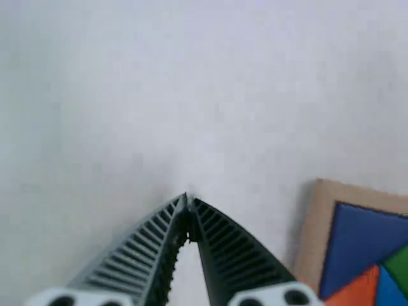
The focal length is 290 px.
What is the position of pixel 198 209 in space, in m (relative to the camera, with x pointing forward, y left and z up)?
(0.112, 0.000, -0.023)

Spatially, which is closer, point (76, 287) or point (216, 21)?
point (76, 287)

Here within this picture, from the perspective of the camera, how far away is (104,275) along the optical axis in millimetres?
81

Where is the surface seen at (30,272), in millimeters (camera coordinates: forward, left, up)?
(128, 74, -54)

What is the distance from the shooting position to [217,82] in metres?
0.14

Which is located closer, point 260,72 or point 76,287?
point 76,287

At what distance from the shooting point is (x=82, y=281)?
79 mm

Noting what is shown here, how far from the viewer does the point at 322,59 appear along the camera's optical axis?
149 mm

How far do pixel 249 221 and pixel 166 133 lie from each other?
0.185 ft

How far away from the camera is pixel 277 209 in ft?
0.44

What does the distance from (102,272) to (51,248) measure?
0.205ft

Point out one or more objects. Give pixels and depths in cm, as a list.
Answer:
- bare white table (128, 95): 14.1 cm

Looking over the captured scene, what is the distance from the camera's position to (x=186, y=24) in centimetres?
14.8

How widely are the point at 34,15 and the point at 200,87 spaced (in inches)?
3.56

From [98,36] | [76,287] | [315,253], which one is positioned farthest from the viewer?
[98,36]

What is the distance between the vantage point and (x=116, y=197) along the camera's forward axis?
0.13 m

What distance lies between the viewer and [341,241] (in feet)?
0.41
